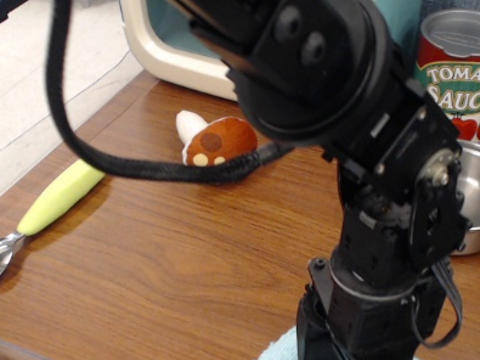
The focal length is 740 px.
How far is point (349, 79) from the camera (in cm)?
20.3
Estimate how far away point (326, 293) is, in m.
0.38
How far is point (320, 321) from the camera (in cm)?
39.0
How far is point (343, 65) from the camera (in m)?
0.20
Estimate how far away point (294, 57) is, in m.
0.19
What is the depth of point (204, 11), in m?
0.18
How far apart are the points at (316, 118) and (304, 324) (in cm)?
19.3
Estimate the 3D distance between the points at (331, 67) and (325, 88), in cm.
0.6
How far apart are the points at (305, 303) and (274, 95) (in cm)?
18.7
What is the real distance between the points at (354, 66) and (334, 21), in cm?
1.4
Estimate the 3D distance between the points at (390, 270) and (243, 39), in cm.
14.7
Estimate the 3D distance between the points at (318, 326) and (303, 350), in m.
0.02
